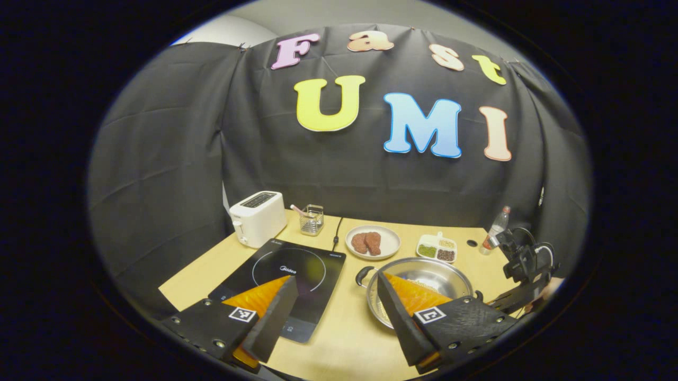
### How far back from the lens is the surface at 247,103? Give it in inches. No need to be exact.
31 inches.

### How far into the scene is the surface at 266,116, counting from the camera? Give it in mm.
791 millimetres.

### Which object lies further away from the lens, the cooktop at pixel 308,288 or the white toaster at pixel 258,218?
The white toaster.

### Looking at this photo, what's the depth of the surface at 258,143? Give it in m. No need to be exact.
0.86 metres.

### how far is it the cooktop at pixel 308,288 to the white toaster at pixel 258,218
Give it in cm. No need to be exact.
33 centimetres.

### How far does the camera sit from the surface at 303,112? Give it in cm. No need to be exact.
74 centimetres.

